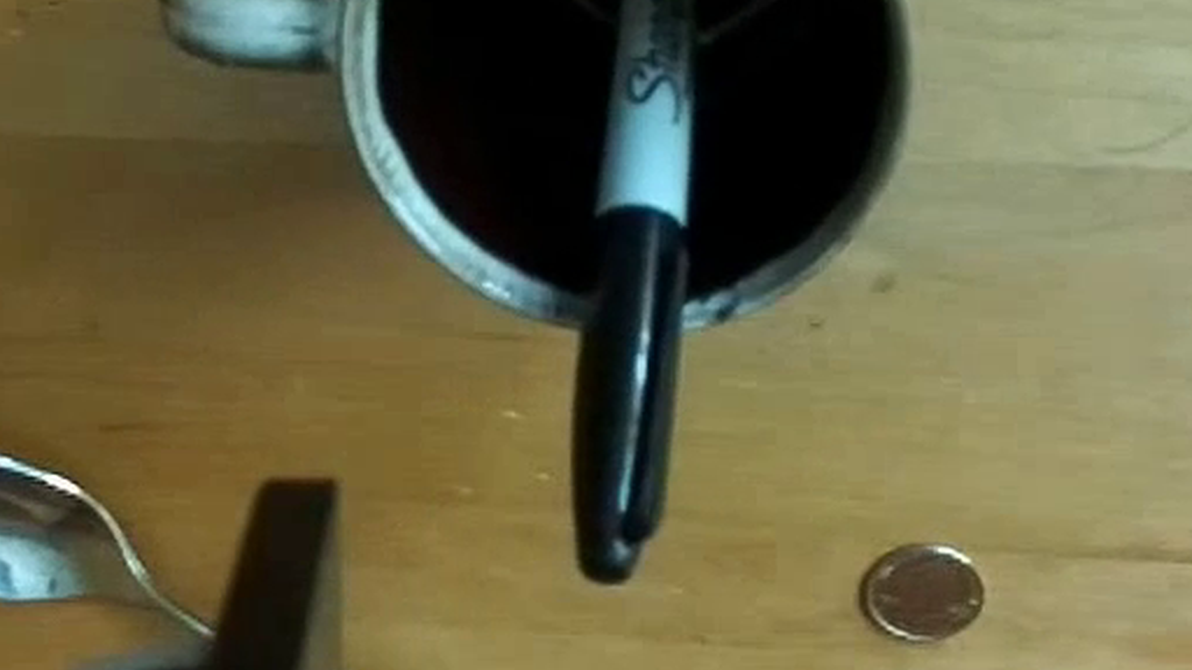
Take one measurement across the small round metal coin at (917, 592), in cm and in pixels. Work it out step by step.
Actual span ≈ 2.6 cm
Opposite edges: (859, 581), (982, 605)
Span in pixels = √((982 − 859)² + (605 − 581)²) = 125 px
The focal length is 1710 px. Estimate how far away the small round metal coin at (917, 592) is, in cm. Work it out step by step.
Distance = focal length × actual span / span in pixels = 1710 × 2.6 / 125 = 35.6 cm
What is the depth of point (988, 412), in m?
0.331
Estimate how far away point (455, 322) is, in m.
0.339
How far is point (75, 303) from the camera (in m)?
0.350
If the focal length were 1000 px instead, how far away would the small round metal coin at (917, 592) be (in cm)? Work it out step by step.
Distance = focal length × actual span / span in pixels = 1000 × 2.6 / 125 = 20.8 cm
